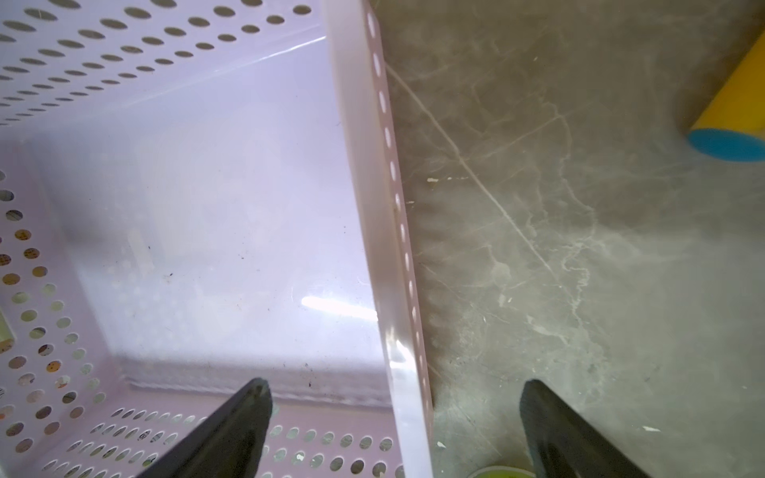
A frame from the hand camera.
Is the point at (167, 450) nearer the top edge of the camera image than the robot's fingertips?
no
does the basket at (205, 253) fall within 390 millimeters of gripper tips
yes
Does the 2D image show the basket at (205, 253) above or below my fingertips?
above
